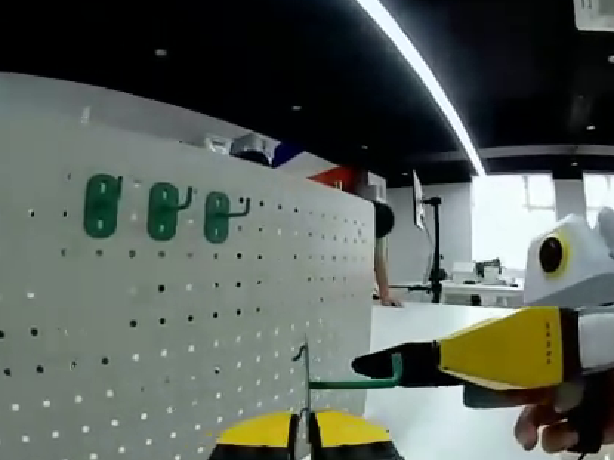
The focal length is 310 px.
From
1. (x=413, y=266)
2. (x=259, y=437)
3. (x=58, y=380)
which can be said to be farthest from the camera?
(x=413, y=266)

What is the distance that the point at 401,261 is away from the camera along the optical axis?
203.43 inches

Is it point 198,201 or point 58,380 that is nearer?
point 58,380

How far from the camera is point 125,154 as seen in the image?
198 millimetres

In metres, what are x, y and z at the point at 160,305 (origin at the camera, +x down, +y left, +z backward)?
(0.056, 0.112, -0.216)

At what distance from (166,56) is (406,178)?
14.340 ft

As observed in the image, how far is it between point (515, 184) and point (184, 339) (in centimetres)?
601.1

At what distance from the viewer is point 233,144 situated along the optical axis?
9.431 feet

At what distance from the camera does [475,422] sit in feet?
1.352

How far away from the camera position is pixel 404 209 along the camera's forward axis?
537.6cm

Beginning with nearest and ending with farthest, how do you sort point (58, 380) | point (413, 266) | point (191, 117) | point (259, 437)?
1. point (259, 437)
2. point (58, 380)
3. point (191, 117)
4. point (413, 266)

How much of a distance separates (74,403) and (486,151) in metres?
5.361

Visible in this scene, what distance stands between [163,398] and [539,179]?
20.383 feet

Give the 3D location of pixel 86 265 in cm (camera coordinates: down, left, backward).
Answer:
(2.0, 14.9, -17.2)

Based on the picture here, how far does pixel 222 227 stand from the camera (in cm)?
26.7

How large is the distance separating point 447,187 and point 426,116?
2.157 metres

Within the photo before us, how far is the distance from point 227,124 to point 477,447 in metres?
3.600

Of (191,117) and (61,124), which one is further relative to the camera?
(191,117)

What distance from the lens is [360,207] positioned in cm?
46.3

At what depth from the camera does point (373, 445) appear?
0.069m

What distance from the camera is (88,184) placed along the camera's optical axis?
17.5 cm

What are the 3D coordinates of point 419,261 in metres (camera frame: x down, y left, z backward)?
(0.492, -1.894, -5.016)

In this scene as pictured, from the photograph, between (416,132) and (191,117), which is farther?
(416,132)
